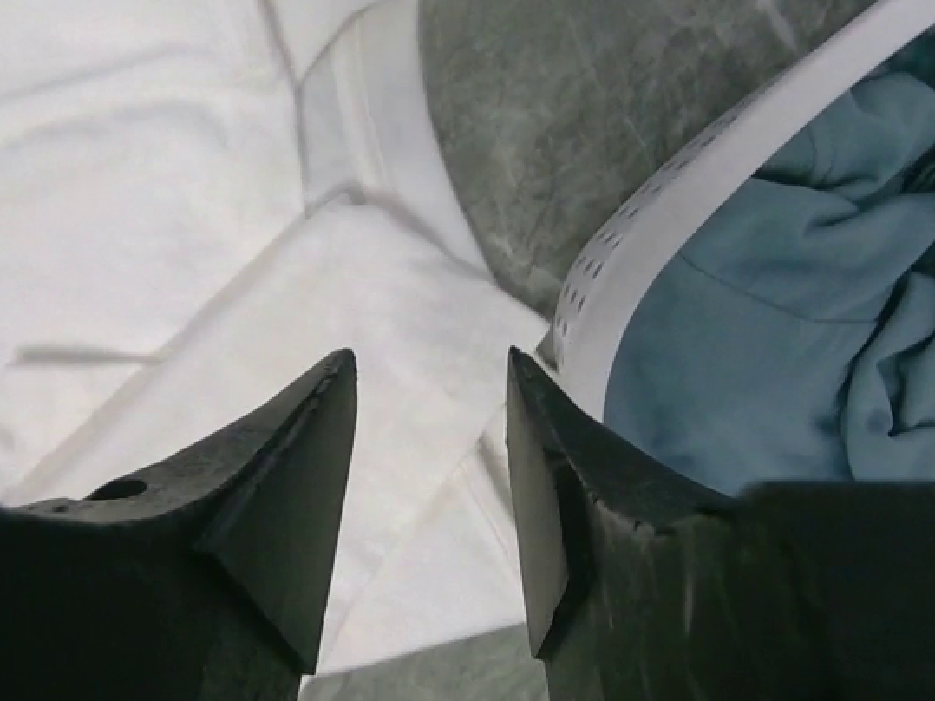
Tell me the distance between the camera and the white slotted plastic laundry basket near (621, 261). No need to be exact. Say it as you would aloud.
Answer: Seventeen centimetres
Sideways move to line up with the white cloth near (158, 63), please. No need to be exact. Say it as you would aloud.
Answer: Left: nine centimetres
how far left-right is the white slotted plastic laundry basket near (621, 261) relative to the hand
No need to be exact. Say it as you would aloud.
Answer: Right: five centimetres
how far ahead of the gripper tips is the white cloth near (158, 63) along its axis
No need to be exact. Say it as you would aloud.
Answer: Eleven centimetres
